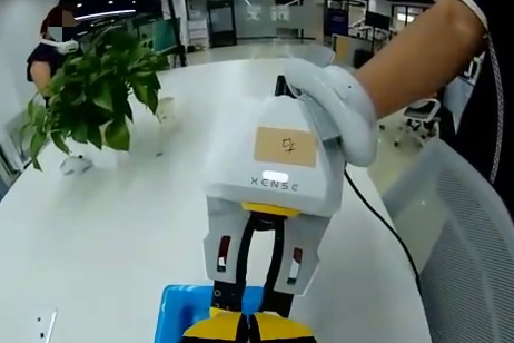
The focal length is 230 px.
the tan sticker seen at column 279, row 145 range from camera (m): 0.097
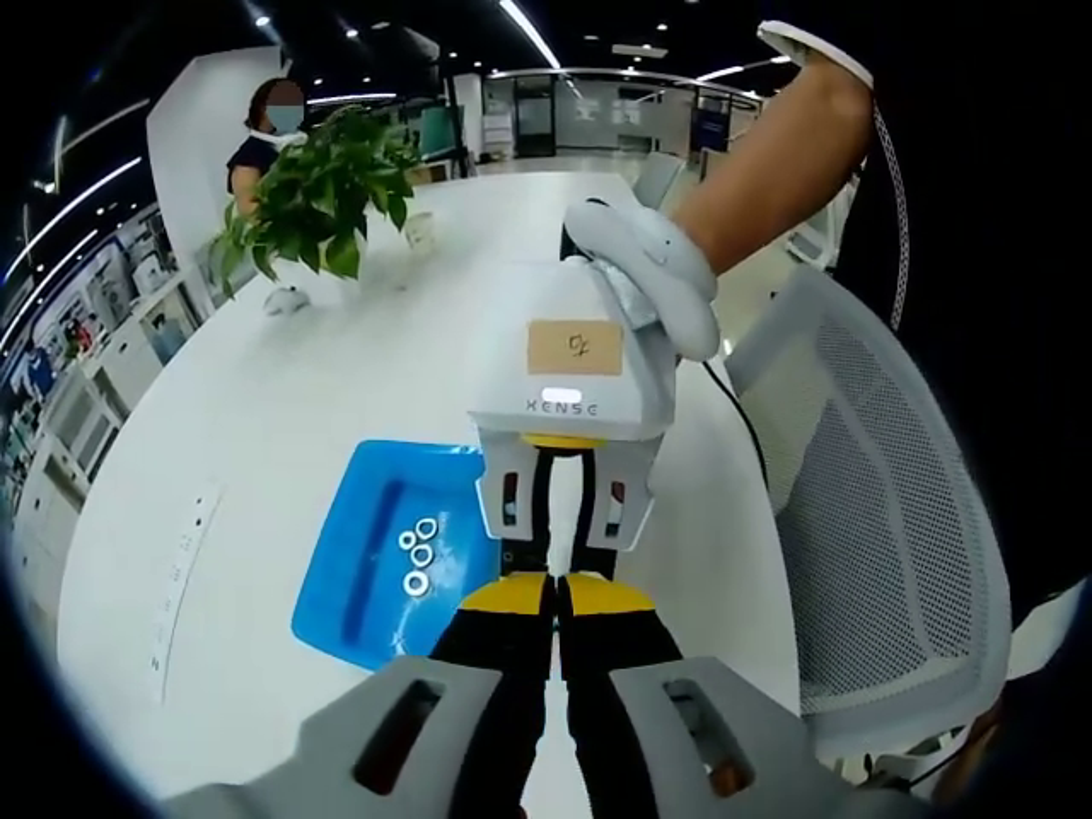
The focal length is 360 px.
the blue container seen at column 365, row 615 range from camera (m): 0.210
